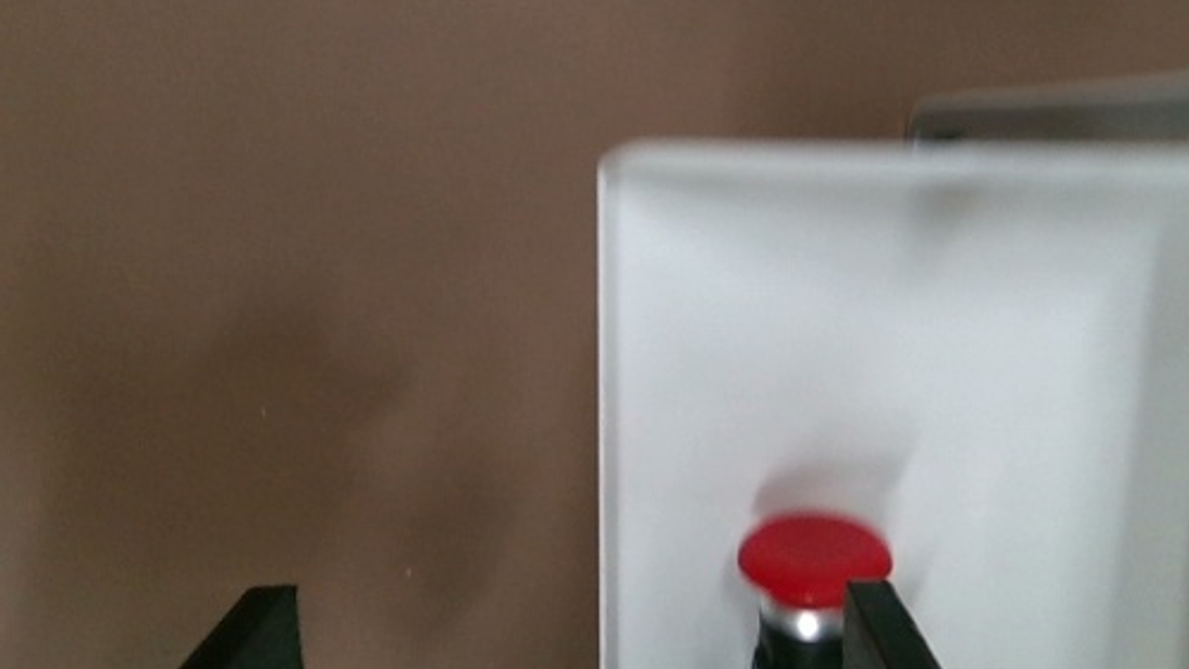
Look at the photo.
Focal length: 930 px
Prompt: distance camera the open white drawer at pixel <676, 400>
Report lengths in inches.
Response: around 9.2 in

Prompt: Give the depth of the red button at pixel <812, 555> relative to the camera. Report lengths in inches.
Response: around 8.9 in

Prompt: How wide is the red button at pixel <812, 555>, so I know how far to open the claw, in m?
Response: around 0.037 m

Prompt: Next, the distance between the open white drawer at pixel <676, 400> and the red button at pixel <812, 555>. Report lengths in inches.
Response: around 2.0 in

